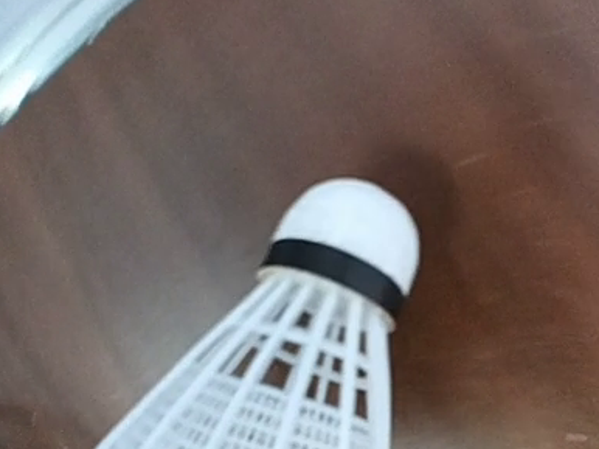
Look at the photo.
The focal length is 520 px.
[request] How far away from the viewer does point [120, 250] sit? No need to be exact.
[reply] Estimated at 0.14 m.
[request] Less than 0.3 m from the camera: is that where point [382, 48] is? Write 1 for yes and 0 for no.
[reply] 1
